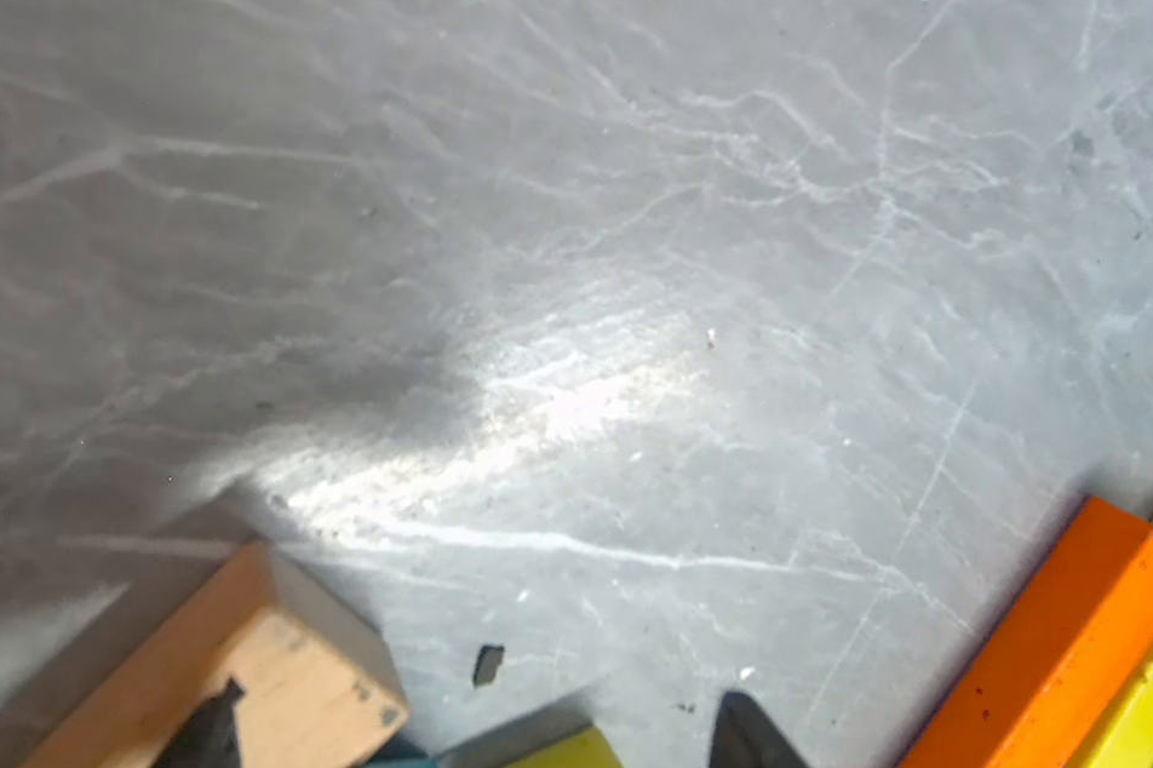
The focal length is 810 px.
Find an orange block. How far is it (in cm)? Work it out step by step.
Pixel: (1093, 612)
Opposite edges: (973, 662), (1082, 740)
Size in the image = √((1082 - 973)² + (740 - 662)²) = 134 px
Physical size ≈ 3.0 cm
Distance = focal length × physical size / size in the image = 810 × 3.0 / 134 = 18.1 cm
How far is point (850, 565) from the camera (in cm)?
16.1
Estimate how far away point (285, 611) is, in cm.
10.1
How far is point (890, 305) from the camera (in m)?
0.145
